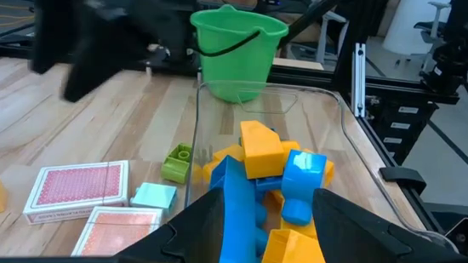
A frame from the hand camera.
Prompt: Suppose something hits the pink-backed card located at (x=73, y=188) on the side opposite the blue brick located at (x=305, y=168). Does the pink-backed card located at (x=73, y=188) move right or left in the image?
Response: Right.

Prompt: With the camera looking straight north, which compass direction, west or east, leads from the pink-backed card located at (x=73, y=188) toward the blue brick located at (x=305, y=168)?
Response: East.

